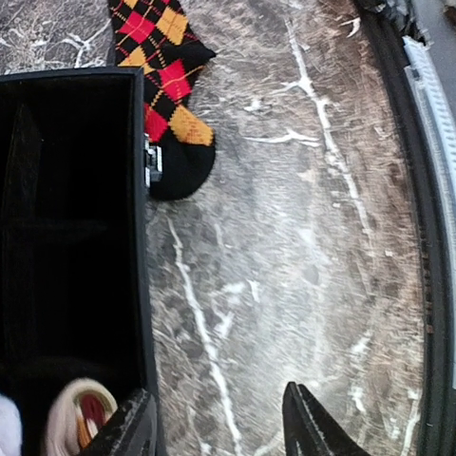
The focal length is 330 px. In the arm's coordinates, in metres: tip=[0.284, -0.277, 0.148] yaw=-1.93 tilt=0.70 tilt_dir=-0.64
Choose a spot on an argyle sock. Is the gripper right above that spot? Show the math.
Argyle sock: at (156, 40)
Where the gripper would land: (176, 352)
Offset right in the image ≈ -0.025 m
Offset up in the image ≈ 0.264 m
Image right, in the arm's axes = (cos(yaw), sin(yaw)) = (cos(-1.93), sin(-1.93)) = (-0.352, -0.936)
Image up, in the arm's axes = (-sin(yaw), cos(yaw)) = (0.936, -0.352)
Move = offset right × image right + offset up × image up = -0.025 × (-0.352, -0.936) + 0.264 × (0.936, -0.352) = (0.256, -0.070) m
Goal = tip + move = (0.284, -0.277) + (0.256, -0.070) = (0.540, -0.347) m
Length of the move = √(0.256² + (-0.070)²) = 0.265 m
Lined up (within 0.02 m)? 0.265 ≥ 0.02, so no
